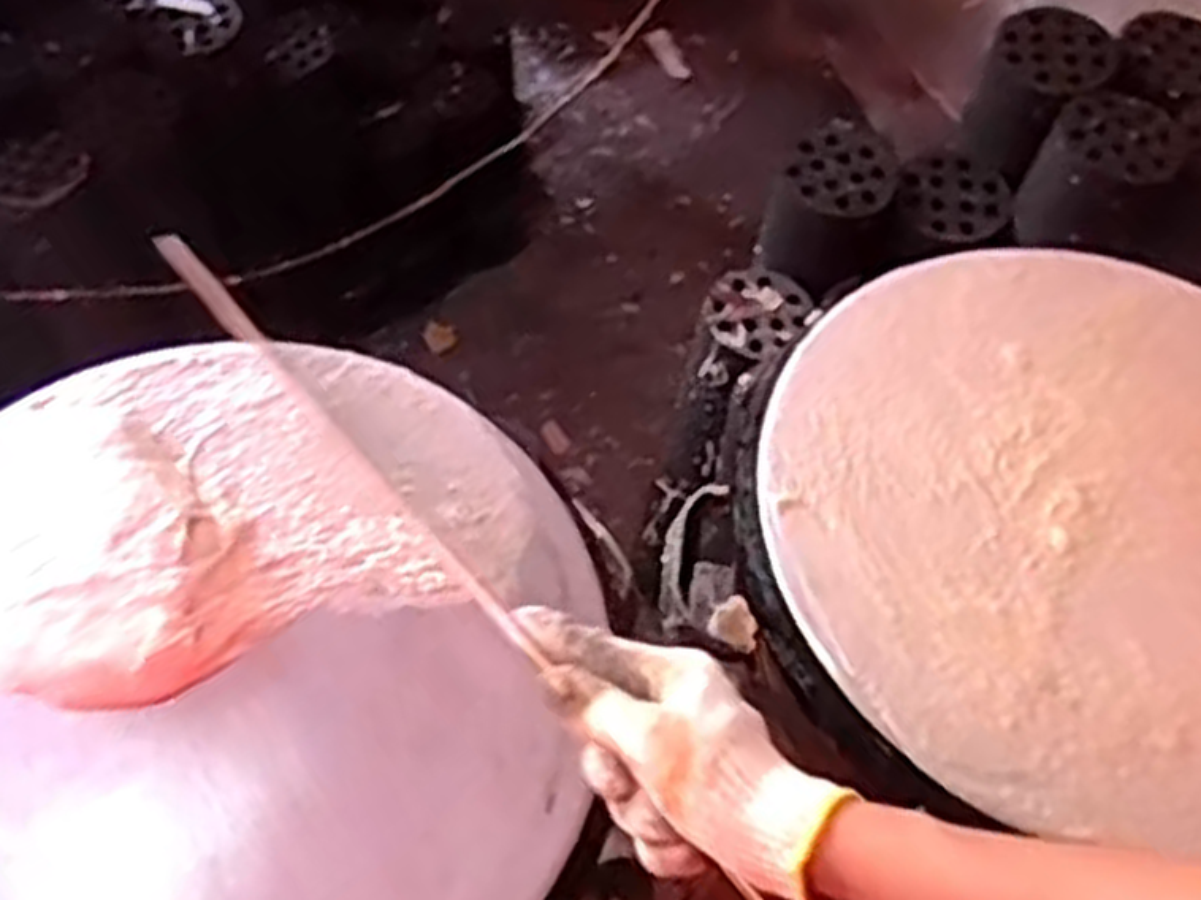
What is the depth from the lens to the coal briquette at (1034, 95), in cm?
105.7
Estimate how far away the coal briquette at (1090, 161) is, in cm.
101.7
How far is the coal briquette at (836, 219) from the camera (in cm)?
109.8
